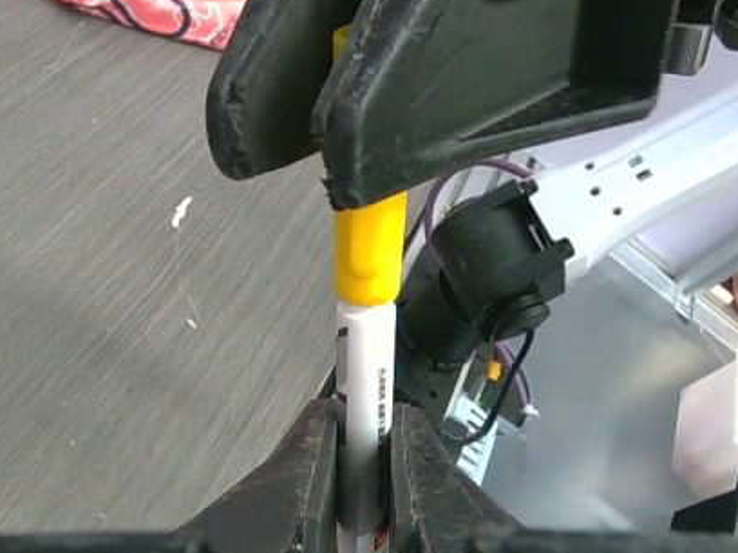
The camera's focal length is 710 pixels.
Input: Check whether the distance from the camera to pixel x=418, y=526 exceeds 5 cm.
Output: yes
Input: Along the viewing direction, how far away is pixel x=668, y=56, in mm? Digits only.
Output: 131
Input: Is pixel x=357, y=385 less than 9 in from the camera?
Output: yes
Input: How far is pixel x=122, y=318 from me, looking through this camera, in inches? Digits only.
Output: 17.4
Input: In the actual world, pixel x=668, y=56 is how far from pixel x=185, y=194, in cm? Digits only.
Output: 43.4
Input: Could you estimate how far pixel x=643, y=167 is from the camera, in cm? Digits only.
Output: 43.6
